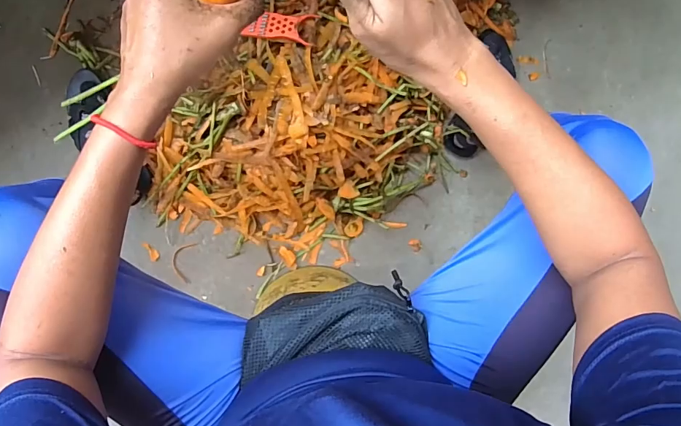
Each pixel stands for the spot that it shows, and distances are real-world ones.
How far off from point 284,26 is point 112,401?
57.5 centimetres

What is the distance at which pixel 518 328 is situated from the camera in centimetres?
40.6

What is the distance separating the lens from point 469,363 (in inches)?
17.00

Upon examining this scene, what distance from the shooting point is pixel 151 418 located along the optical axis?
369mm

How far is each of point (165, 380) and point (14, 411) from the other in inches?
7.51

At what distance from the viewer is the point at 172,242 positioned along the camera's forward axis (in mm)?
805

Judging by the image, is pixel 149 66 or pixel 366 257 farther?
pixel 366 257

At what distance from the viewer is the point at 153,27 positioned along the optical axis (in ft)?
0.841

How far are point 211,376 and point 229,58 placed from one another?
50.4 centimetres

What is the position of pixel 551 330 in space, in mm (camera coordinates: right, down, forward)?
(221, 117, 416)

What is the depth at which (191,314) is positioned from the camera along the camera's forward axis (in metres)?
0.422

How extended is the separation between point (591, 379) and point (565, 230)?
11.6 cm

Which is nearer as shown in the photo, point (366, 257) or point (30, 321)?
point (30, 321)

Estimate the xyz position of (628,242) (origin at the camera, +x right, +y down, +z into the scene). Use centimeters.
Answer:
(22.2, 2.0, 29.1)

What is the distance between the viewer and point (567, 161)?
0.295 m

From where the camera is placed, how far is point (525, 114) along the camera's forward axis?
0.971 ft

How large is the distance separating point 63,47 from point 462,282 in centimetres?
78.0

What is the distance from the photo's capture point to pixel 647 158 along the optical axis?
36.0 centimetres

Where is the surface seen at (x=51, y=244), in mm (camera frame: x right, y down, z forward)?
(-190, 20, 252)

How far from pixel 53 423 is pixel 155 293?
8.05 inches
